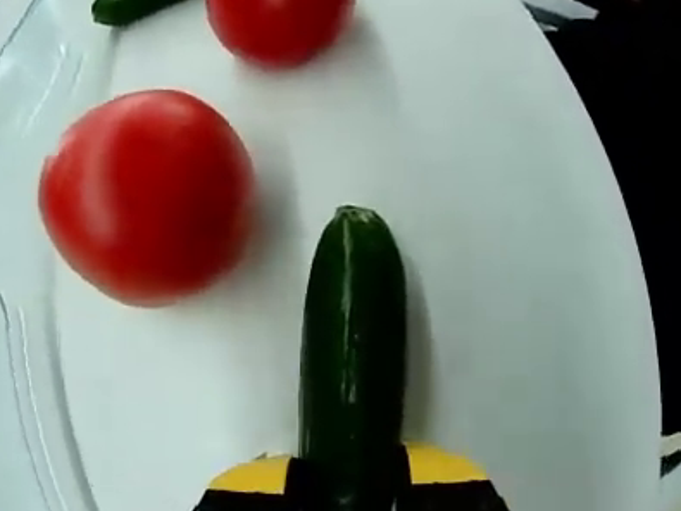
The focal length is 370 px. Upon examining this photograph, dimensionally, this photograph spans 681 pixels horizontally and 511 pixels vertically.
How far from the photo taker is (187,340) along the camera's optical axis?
132mm

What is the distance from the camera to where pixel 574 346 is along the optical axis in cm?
13.1

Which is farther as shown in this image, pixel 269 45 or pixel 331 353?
pixel 269 45

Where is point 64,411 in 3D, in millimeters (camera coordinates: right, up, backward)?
(-130, -71, -123)

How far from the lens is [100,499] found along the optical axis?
0.114 meters

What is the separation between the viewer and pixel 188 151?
9.3cm

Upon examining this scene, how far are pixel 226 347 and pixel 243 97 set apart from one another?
0.112 metres

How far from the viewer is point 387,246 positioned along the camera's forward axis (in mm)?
108

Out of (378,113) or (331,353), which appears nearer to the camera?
(331,353)

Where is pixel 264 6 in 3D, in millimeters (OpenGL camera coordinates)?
(-31, 100, -120)

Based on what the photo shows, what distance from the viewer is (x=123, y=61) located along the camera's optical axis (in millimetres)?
164

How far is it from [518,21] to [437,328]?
7.60 inches

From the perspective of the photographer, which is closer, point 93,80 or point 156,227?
point 156,227

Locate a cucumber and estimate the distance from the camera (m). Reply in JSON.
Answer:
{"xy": [349, 404], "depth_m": 0.094}

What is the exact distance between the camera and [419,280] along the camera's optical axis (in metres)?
0.138

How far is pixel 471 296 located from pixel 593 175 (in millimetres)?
97

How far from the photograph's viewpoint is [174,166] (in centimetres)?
9.0

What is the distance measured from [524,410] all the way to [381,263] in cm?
9.0
